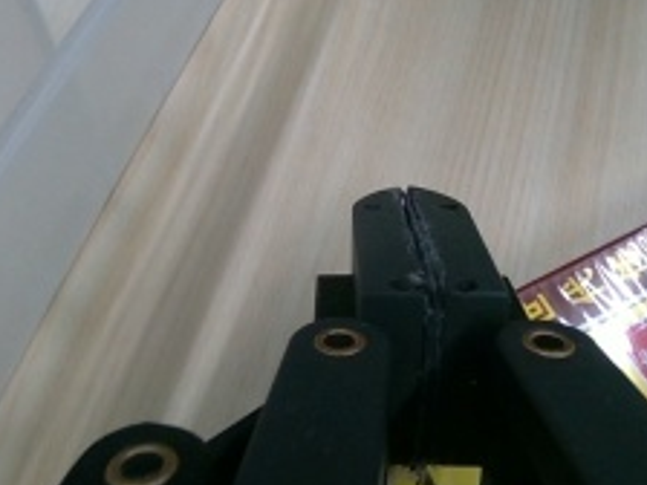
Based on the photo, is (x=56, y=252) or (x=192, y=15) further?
(x=192, y=15)

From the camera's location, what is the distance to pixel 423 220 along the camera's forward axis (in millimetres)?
93

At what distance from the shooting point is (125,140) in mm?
130

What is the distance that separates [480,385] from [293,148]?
8.5cm

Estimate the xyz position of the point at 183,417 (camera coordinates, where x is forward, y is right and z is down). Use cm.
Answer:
(12.1, -2.6, 3.3)

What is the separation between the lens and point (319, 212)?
140mm

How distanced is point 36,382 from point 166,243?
36 millimetres

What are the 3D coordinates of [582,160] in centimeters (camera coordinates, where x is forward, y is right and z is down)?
(14.9, 6.3, -2.0)

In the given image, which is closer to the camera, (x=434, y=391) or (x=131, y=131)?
(x=434, y=391)

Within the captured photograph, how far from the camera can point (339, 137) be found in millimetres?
148

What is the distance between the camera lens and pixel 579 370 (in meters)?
0.065

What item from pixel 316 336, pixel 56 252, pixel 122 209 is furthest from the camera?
pixel 122 209

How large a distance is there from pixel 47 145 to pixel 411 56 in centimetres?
9.8

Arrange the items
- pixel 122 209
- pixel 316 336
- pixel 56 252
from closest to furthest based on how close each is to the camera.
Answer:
pixel 316 336 → pixel 56 252 → pixel 122 209

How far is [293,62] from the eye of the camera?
157 millimetres

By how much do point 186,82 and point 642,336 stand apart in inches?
4.51

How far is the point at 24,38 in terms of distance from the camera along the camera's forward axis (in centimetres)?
11.8

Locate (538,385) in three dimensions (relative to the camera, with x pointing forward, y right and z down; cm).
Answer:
(6.3, 2.2, 1.4)

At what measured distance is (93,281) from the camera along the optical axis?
13.1 centimetres

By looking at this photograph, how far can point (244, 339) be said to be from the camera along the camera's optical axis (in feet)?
0.418

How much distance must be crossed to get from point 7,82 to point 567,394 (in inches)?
4.88

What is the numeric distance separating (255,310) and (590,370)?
0.077 meters

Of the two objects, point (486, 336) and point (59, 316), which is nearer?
point (486, 336)
